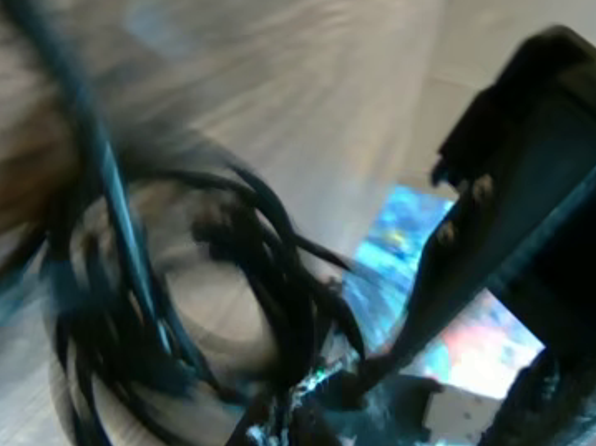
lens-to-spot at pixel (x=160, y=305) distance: 0.184 metres
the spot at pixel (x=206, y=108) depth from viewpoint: 0.230 metres
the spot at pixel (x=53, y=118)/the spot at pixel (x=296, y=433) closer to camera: the spot at pixel (x=296, y=433)
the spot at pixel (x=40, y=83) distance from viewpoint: 0.141 metres
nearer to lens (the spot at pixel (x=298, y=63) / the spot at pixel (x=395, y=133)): the spot at pixel (x=298, y=63)
